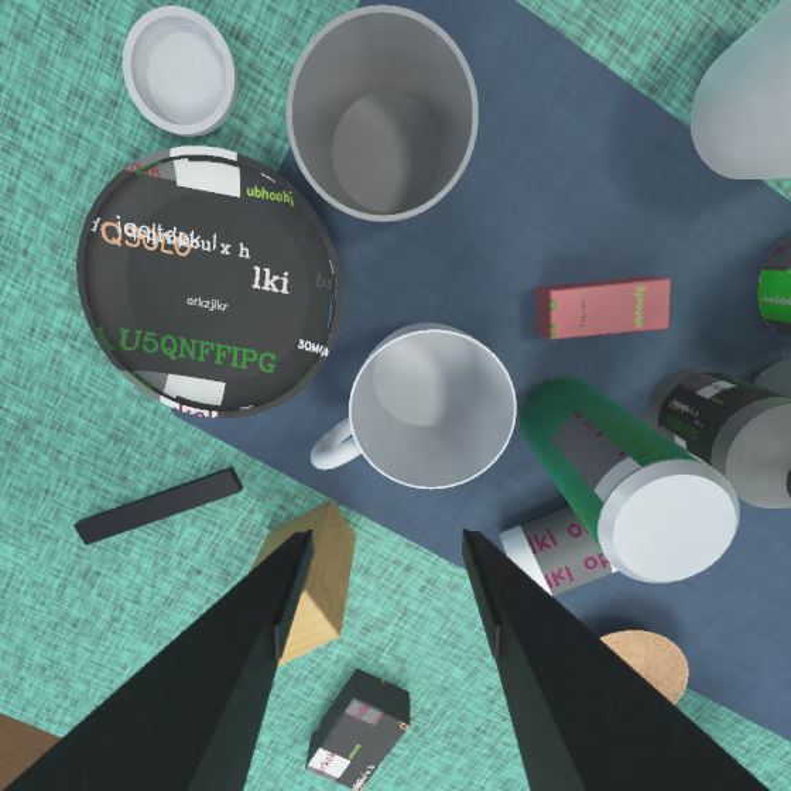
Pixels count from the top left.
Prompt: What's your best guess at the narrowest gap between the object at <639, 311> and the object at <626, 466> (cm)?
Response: 2.8 centimetres

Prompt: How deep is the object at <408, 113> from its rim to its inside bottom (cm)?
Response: 6.8 centimetres

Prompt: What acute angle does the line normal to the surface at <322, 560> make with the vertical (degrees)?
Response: 90 degrees

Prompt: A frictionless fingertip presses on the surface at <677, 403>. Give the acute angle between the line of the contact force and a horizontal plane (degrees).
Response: 0 degrees

